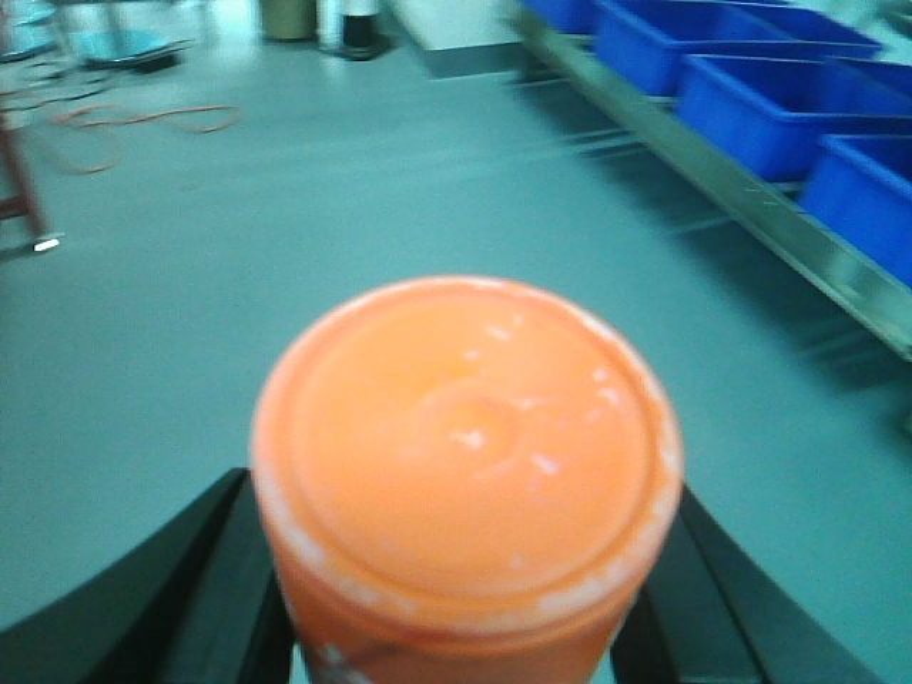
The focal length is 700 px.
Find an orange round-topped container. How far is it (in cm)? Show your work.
Location: (468, 455)
Opposite edges: (254, 480), (681, 480)
Size in pixels = 681 - 254 = 427 px
True size: about 5.4 cm
Distance from the camera = focal length * true size / size in pixels = 700 * 5.4 / 427 = 8.9 cm
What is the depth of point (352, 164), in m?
2.21
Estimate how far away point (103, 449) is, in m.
1.35
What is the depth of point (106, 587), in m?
0.09
